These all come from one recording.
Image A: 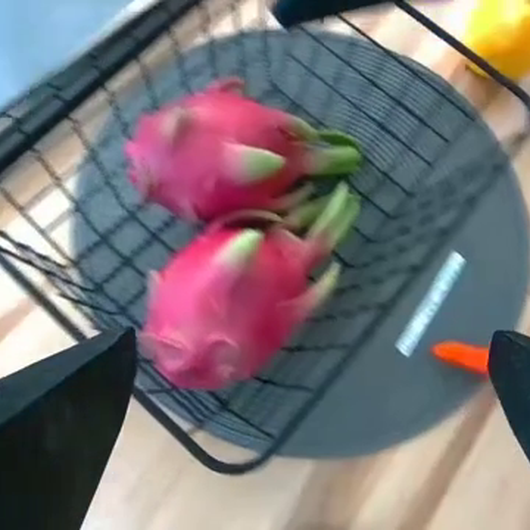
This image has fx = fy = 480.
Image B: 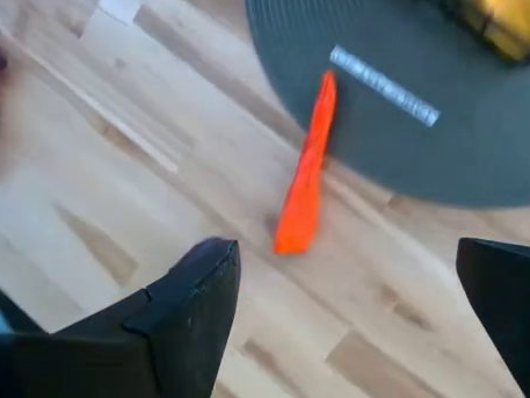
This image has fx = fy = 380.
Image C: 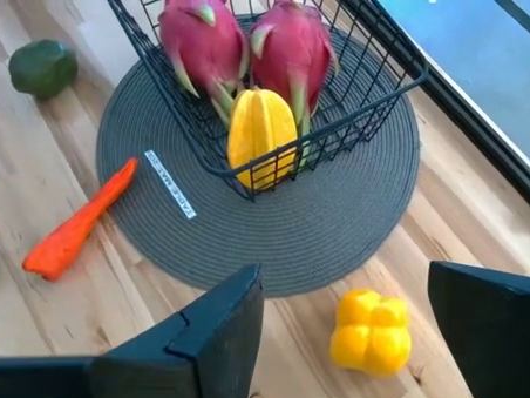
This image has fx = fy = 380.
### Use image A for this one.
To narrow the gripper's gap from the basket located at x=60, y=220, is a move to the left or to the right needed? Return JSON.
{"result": "left"}

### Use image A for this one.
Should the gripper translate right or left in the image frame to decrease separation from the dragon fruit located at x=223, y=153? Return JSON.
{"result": "left"}

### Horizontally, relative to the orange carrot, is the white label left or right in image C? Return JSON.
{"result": "right"}

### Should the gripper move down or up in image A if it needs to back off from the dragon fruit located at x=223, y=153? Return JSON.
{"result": "down"}

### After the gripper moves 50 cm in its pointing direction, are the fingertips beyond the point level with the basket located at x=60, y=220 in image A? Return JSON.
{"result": true}

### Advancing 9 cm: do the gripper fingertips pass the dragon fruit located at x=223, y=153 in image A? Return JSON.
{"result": false}

